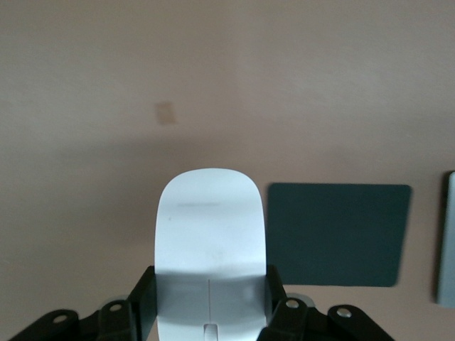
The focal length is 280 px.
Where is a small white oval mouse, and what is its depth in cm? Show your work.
Location: (210, 234)
Edge pixels: (155, 254), (265, 254)
Size in the image = 265 - 155 = 110 px
Physical size ~ 5.6 cm
Distance from the camera = focal length * physical size / size in the image = 280 * 5.6 / 110 = 14.3 cm
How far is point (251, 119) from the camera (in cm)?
37.2
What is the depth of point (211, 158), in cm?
38.5
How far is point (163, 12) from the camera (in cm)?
34.6
